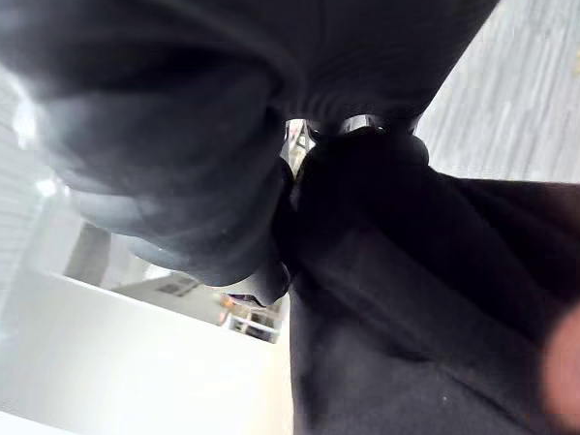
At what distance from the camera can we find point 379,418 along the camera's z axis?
0.084 meters

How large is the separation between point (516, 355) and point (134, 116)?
0.355 ft

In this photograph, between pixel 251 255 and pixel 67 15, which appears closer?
pixel 67 15

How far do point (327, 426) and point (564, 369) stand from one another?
69mm

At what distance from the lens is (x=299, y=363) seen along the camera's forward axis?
0.328 feet

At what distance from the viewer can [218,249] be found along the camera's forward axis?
0.066m

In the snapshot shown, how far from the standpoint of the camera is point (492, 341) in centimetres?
8.3

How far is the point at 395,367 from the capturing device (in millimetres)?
87

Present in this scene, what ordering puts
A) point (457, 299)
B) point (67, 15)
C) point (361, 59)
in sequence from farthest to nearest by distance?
point (457, 299), point (361, 59), point (67, 15)

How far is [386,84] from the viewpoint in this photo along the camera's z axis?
7.8cm

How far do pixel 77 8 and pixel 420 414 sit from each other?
0.364ft

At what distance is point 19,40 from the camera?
0.032 metres

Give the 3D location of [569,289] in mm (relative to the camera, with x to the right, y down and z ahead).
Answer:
(91, 23, 93)

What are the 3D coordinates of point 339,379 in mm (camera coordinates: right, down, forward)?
(16, 51, 91)

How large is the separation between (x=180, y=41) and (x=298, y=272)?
74mm

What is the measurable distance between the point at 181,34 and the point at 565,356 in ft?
0.390

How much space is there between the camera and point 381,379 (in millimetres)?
87

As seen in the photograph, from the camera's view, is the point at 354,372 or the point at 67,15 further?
the point at 354,372

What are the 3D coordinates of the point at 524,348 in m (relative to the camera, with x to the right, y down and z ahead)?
(0.067, 0.037, 0.082)

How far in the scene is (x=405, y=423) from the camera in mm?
82

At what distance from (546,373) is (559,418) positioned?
0.011 m

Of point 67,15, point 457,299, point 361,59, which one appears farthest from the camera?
point 457,299
